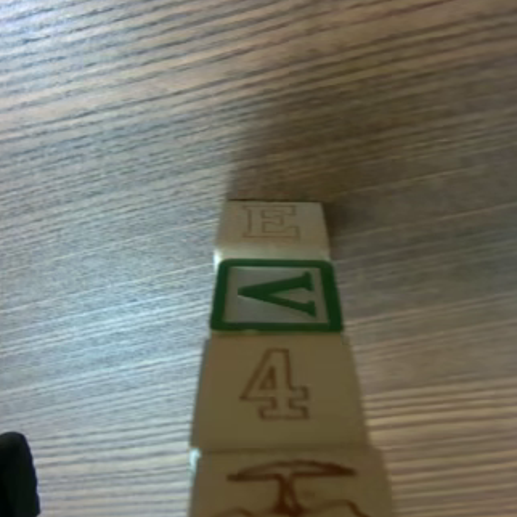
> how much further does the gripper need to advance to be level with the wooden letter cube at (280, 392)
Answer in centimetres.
0.6cm
